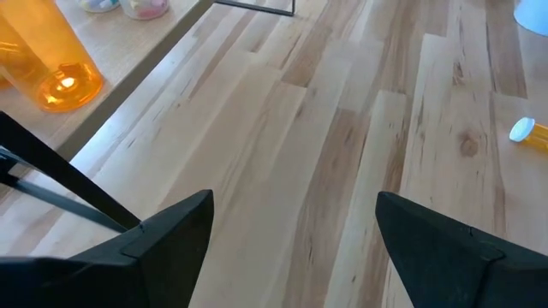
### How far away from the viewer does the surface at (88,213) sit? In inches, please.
11

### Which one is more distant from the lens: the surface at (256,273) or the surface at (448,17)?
surface at (448,17)

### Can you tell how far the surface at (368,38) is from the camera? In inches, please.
17

